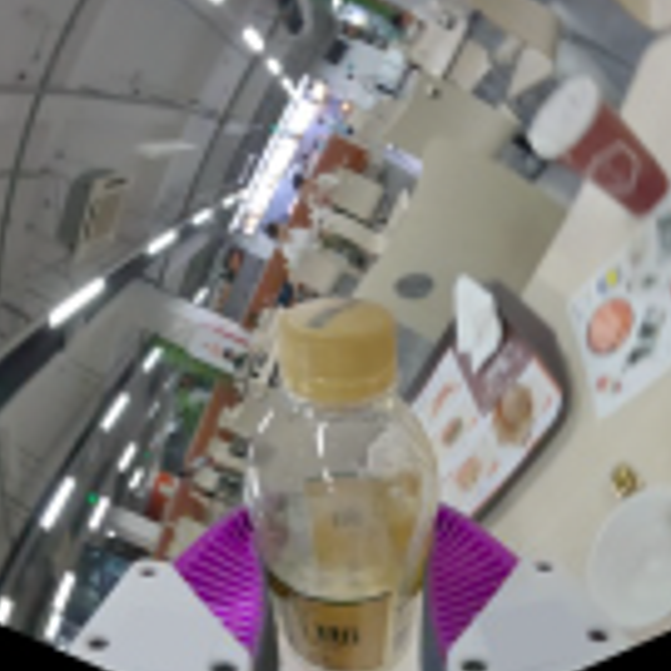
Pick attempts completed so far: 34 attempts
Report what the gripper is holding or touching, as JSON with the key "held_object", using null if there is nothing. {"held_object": "clear plastic bottle with a yellowish cap"}
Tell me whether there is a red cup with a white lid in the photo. Yes, there is a red cup with a white lid.
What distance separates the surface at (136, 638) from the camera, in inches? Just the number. 2.5
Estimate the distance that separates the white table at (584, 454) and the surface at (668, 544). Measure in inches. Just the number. 5.0
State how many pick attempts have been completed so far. 34 attempts
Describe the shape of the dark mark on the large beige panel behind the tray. The dark mark is oval.
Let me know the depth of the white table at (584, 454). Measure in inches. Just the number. 12.1
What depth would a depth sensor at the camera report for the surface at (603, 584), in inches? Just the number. 7.2
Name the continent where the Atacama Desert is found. The Atacama Desert is in South America.
